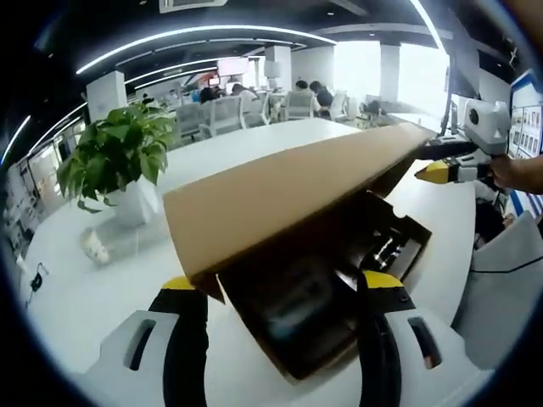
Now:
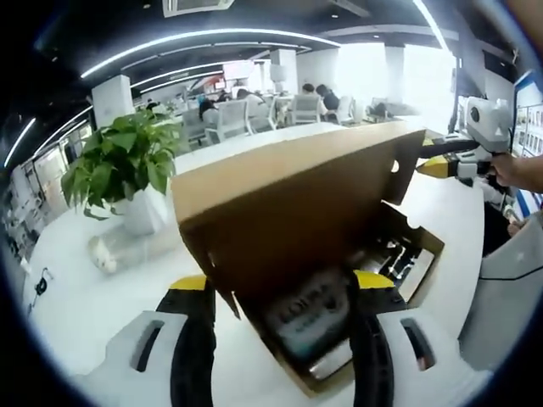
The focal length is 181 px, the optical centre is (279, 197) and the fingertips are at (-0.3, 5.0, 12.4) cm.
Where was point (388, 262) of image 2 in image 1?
[373, 249]
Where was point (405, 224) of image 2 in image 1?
[392, 213]
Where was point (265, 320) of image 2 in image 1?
[248, 305]
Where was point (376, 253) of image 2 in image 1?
[360, 240]
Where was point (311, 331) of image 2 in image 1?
[293, 316]
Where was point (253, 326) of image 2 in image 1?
[235, 307]
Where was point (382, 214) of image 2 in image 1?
[367, 204]
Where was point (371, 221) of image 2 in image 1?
[355, 211]
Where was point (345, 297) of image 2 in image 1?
[328, 282]
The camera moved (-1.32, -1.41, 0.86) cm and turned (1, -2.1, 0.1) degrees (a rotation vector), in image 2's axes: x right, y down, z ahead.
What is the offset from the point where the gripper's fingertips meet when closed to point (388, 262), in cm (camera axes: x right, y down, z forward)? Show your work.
Same point in image 1: (373, 249)
Lens distortion: too large to triangulate
Depth ≈ 22.1 cm
Right of the camera ≈ 16.3 cm
Down from the camera ≈ 9.8 cm
Offset = (right, down, depth) − fingertips = (16.3, 9.8, 22.1) − (-0.3, 5.0, 12.4) = (16.6, 4.8, 9.7) cm
Would closing now pinch that exact spot? no
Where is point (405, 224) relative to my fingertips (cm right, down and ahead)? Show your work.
Same point in image 1: (392, 213)
Lens distortion: too large to triangulate
Depth ≈ 25.6 cm
Right of the camera ≈ 22.1 cm
Down from the camera ≈ 4.8 cm
Offset = (right, down, depth) − fingertips = (22.1, 4.8, 25.6) − (-0.3, 5.0, 12.4) = (22.4, -0.2, 13.2) cm
Would closing now pinch that exact spot? no
